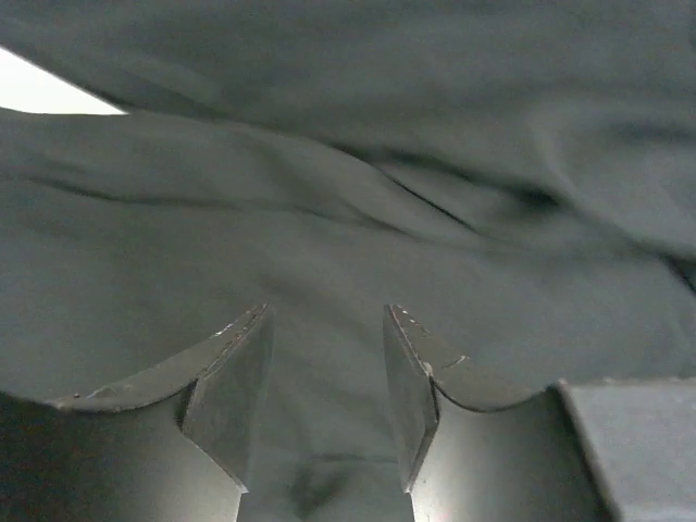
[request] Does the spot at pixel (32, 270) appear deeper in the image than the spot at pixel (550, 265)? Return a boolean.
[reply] false
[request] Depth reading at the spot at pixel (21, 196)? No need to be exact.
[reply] 210 mm
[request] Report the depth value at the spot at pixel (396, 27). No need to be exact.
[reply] 220 mm
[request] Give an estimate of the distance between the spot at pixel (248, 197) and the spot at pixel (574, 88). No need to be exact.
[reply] 193 mm
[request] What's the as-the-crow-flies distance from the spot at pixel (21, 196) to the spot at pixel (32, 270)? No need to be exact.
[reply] 38 mm
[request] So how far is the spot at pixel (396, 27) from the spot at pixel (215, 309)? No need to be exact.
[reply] 179 mm
